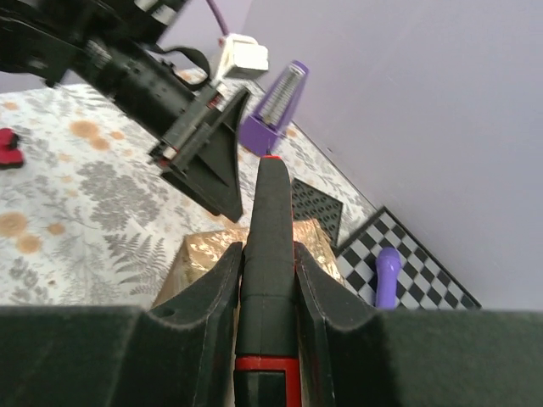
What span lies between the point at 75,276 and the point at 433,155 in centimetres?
70.1

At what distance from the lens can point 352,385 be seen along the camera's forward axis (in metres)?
0.052

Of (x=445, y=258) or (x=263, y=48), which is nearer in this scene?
(x=263, y=48)

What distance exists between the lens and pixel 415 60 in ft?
2.193

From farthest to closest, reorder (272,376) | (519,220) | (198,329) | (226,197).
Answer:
(519,220)
(226,197)
(272,376)
(198,329)

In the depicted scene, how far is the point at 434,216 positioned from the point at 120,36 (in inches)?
28.27

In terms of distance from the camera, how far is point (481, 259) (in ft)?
2.386

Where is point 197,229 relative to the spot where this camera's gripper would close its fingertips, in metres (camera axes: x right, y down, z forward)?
(-0.129, 0.020, 0.434)

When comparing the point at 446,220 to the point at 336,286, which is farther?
the point at 446,220

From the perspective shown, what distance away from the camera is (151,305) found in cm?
47.9

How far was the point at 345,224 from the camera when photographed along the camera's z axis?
2.449ft

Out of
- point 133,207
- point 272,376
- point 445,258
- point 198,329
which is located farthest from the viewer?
point 445,258

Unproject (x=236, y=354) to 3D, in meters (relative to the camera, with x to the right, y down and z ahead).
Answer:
(-0.010, 0.042, 0.095)

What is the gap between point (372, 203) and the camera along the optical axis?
84.0 cm

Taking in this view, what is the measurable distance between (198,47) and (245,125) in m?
0.303

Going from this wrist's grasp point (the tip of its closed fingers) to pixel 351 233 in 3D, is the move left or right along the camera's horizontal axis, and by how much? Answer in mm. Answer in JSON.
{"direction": "right", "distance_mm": 178}

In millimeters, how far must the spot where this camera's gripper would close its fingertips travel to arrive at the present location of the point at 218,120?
169

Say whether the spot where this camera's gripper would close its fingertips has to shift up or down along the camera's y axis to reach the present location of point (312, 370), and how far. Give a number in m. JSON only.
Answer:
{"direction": "down", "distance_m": 0.017}

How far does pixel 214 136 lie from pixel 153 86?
0.214ft

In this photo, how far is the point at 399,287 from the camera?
0.672 m

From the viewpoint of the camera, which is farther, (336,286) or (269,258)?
(269,258)

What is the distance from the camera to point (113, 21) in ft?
0.830

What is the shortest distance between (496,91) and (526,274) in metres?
0.375

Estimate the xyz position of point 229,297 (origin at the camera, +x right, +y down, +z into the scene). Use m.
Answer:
(-0.011, 0.024, 0.088)

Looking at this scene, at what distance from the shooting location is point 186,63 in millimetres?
848

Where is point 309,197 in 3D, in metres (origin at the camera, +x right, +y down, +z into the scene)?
(0.080, -0.022, 0.717)

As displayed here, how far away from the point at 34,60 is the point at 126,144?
0.407 meters
